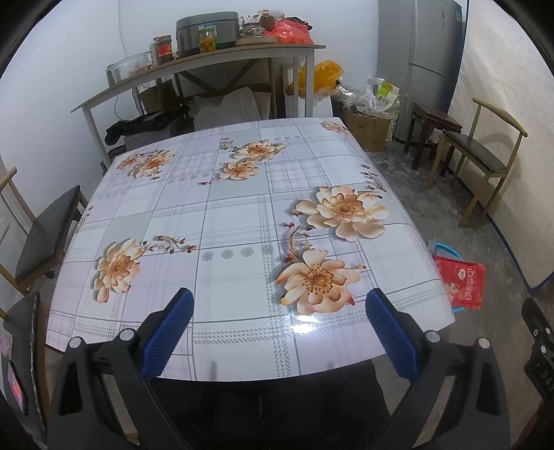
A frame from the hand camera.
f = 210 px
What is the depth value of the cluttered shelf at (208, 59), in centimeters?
56.5 cm.
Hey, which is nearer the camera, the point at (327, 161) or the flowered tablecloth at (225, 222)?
The flowered tablecloth at (225, 222) is closer to the camera.
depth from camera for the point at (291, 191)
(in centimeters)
Depth: 33.0 cm.
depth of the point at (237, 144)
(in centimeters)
The camera is 46.2 cm from the point at (237, 144).
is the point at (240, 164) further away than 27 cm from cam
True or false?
True.
